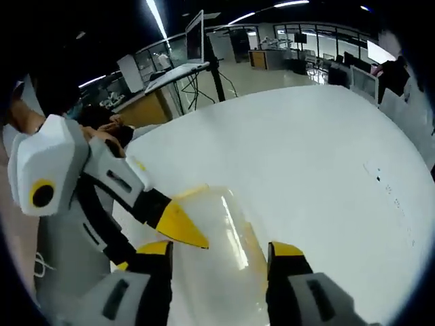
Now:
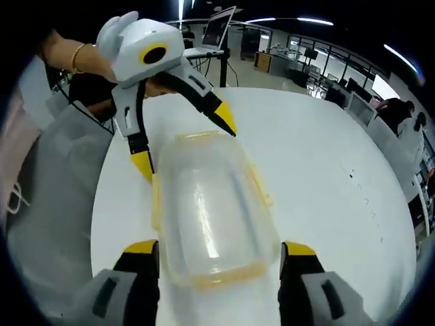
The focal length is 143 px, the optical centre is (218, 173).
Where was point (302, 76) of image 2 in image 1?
[300, 63]
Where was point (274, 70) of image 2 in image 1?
[271, 65]
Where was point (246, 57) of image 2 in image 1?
[241, 58]
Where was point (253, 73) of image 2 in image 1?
[252, 73]
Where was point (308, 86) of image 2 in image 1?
[309, 72]
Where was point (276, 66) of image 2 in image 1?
[272, 60]
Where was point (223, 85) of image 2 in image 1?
[223, 98]
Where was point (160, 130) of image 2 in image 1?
[159, 173]
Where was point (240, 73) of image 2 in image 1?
[239, 78]
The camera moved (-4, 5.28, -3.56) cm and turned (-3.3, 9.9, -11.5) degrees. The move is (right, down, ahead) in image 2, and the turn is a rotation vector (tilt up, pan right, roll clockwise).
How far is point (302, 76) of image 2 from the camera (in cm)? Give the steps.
In image 1: (300, 63)
Lens distortion: too large to triangulate
Depth by eye ≈ 280.6 cm
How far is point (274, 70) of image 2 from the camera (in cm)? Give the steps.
In image 1: (271, 65)
Lens distortion: too large to triangulate
Depth by eye ≈ 313.6 cm
